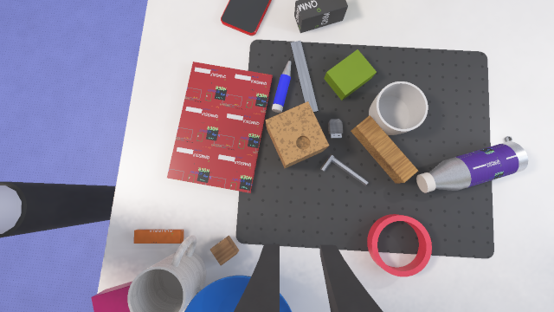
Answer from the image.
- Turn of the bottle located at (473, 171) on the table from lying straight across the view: 16 degrees
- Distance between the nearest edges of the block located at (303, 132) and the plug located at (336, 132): 2.1 centimetres
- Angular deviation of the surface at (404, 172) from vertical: 90 degrees
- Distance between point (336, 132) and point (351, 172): 7.1 centimetres
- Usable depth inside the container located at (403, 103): 4.9 centimetres
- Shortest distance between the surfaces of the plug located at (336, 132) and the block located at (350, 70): 3.5 centimetres
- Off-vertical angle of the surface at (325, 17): 1 degree
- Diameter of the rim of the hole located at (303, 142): 2.1 centimetres
